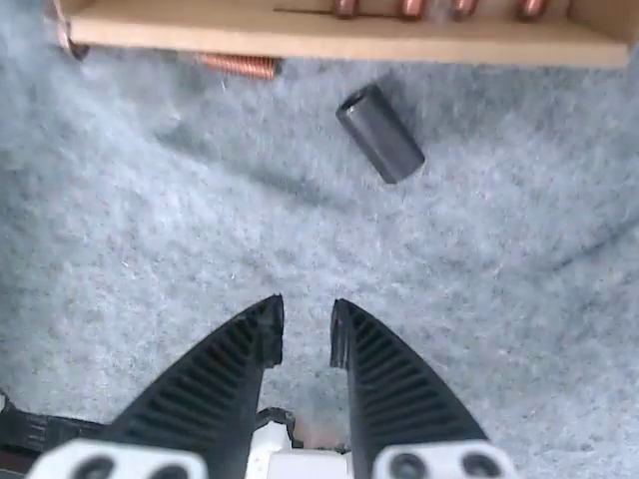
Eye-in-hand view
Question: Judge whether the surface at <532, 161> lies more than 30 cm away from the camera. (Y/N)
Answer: N

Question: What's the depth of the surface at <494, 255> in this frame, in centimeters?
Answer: The depth is 20.2 cm.

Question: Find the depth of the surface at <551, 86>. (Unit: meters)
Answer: It's 0.167 m away.

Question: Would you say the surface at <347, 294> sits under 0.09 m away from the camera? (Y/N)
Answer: N

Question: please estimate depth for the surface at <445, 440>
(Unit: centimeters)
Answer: About 8.0 cm from the camera.

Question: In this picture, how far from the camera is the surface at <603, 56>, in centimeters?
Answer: Somewhere near 12.3 cm.

